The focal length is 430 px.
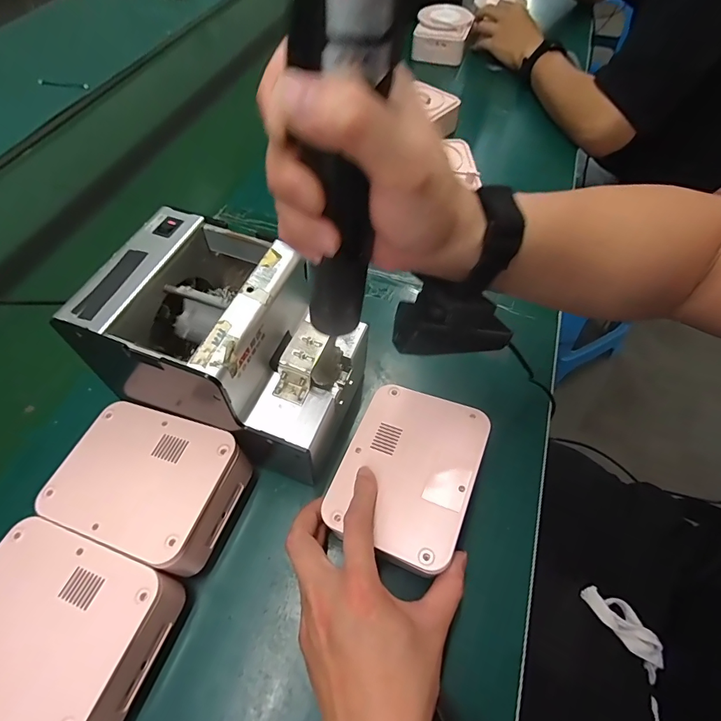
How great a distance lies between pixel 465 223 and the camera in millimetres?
216

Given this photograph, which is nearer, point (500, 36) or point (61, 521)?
point (61, 521)

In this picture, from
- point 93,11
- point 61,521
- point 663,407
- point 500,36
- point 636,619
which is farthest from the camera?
point 663,407

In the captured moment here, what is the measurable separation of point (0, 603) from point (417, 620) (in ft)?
0.873

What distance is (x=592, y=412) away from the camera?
4.042 ft

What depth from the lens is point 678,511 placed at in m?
0.446

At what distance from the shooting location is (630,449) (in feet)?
3.953

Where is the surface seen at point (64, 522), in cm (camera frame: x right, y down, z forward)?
(-20.8, 11.4, 29.9)

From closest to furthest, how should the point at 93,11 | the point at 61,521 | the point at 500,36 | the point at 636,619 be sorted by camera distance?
1. the point at 61,521
2. the point at 636,619
3. the point at 500,36
4. the point at 93,11

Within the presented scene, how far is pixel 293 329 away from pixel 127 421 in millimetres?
151

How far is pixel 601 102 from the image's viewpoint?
1.940 feet

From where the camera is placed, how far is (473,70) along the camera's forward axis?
83.7 centimetres

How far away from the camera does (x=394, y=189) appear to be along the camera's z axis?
0.574 feet

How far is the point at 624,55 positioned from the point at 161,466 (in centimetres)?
76.5

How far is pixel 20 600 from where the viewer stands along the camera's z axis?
10.72 inches

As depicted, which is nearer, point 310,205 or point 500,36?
point 310,205

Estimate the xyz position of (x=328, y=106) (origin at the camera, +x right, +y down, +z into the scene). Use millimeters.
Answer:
(-11, -89, 149)

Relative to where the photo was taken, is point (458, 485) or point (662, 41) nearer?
point (458, 485)

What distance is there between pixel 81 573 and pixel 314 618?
0.515 feet

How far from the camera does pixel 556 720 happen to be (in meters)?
0.354

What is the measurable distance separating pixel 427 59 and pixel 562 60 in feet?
0.816

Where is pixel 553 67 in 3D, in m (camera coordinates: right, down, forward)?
(0.301, -0.458, 0.667)

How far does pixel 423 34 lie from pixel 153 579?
0.928 meters
